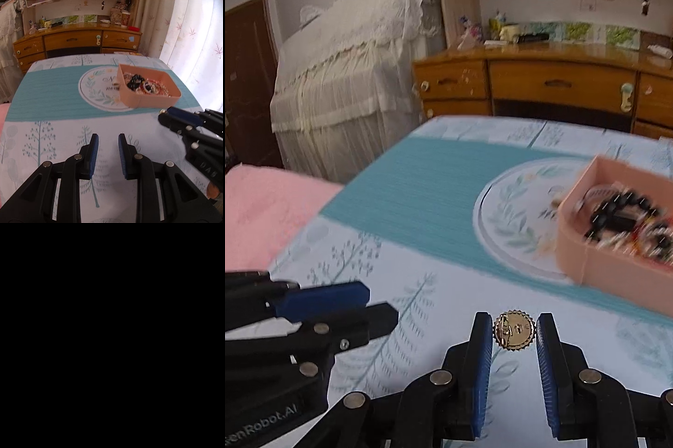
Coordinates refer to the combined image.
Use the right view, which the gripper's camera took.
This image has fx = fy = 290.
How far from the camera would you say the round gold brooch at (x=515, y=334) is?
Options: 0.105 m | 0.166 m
0.105 m

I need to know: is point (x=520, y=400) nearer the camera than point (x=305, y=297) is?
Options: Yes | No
No

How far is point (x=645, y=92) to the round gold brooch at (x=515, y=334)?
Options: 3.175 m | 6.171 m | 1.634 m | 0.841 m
0.841 m

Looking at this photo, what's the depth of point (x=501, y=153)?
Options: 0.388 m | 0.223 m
0.388 m

